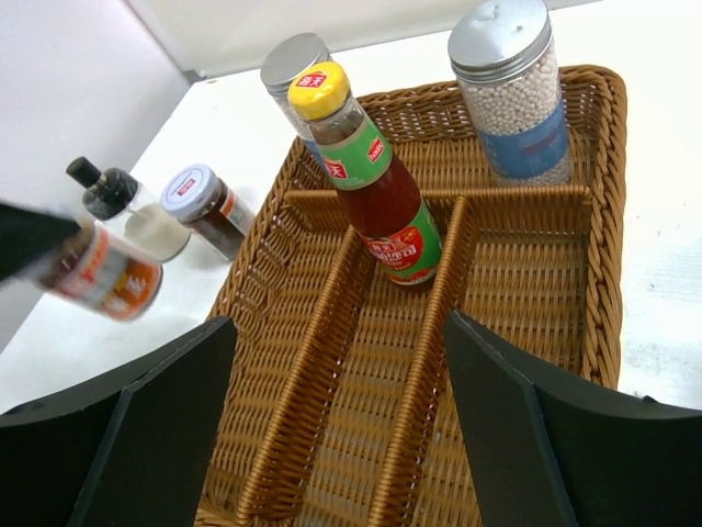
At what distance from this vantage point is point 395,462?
239 millimetres

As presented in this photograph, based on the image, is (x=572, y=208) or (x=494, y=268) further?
(x=494, y=268)

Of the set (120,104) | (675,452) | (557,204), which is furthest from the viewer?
(120,104)

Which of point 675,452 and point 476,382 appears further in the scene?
point 476,382

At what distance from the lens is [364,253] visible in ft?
1.210

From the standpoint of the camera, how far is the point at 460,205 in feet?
1.043

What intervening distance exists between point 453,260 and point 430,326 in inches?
2.17

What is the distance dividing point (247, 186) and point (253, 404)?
0.290 meters

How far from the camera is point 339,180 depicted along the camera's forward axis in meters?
0.261

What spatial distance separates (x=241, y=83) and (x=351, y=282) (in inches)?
20.25

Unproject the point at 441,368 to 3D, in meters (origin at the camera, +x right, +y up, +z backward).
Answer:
(0.061, -0.070, -0.299)

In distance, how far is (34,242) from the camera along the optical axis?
0.284 metres

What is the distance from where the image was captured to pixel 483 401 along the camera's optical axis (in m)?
0.106

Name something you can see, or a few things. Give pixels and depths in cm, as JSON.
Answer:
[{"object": "red sauce bottle", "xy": [373, 177], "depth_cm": 25.7}]

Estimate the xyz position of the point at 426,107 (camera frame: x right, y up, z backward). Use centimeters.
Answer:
(7.0, 15.3, -41.2)

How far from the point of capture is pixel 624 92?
0.307m

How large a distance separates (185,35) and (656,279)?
0.823 metres

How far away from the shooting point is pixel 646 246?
304 millimetres
